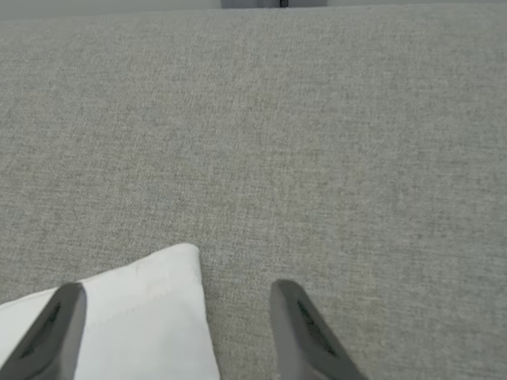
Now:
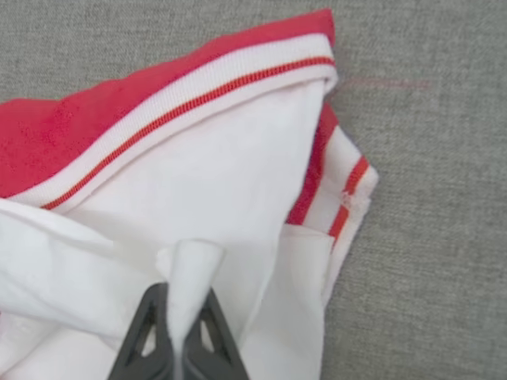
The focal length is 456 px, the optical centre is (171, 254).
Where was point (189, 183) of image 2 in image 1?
out of view
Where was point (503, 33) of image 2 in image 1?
out of view
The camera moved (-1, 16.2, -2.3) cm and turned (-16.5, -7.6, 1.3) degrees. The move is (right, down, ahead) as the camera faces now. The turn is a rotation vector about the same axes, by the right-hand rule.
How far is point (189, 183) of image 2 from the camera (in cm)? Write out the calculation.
Match in image 1: out of view, so can't triangulate
Estimated depth ~ 13.9 cm
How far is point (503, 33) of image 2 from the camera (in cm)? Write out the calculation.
Match in image 1: out of view, so can't triangulate
Estimated depth ~ 12.6 cm
